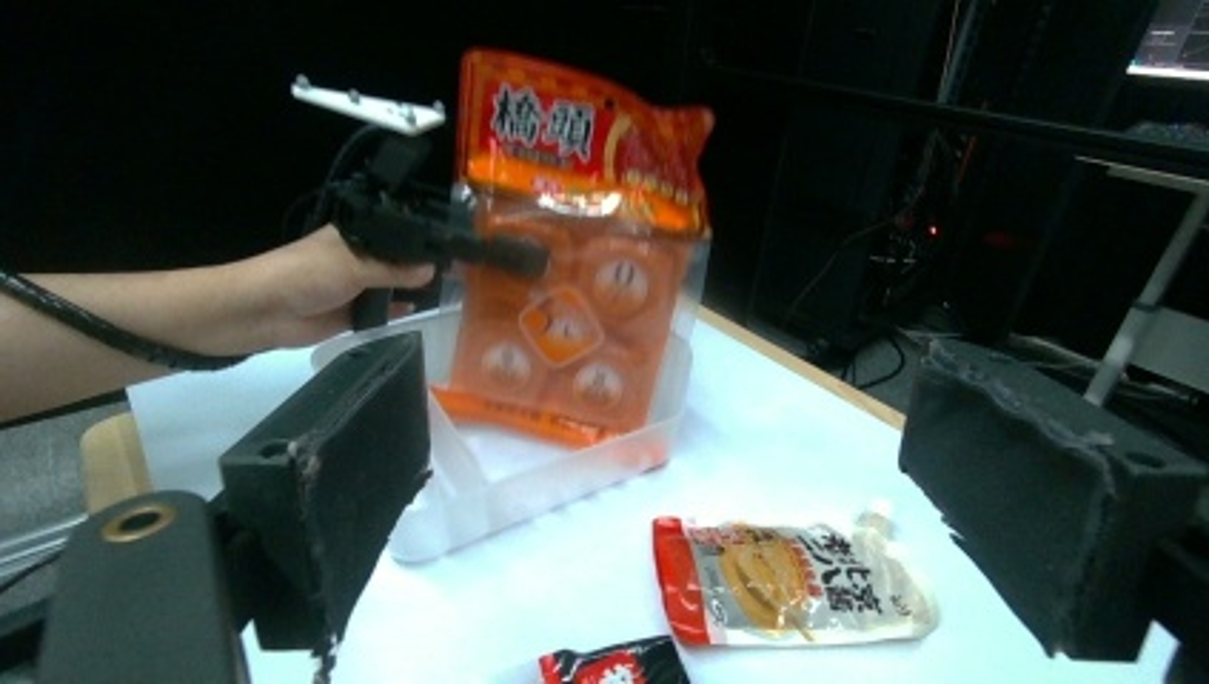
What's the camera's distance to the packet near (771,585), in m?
About 0.354 m from the camera.
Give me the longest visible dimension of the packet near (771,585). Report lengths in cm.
I'd put the packet near (771,585) at 15.6 cm.
